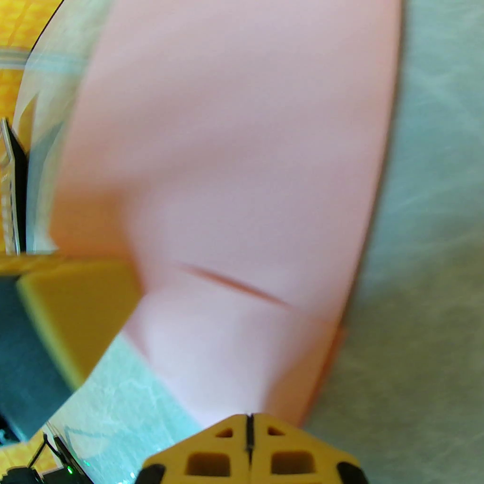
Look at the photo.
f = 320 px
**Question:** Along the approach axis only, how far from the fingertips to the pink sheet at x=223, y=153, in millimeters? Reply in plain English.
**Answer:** To be level with the pink sheet at x=223, y=153, the gripper must still advance 42 millimeters.

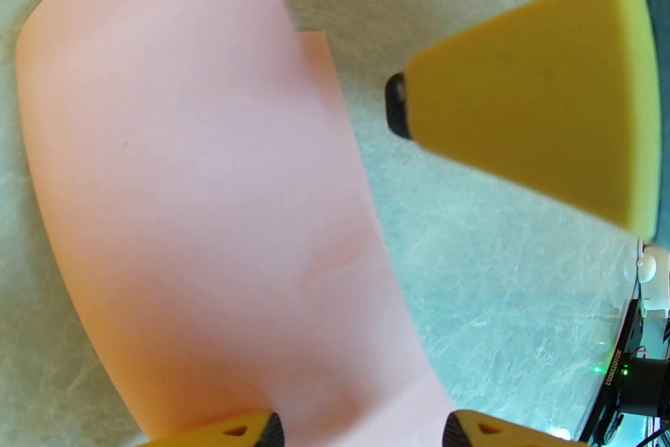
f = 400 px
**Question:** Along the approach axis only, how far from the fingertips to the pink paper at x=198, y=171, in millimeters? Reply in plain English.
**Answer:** To be level with the pink paper at x=198, y=171, the gripper must still advance 47 millimeters.

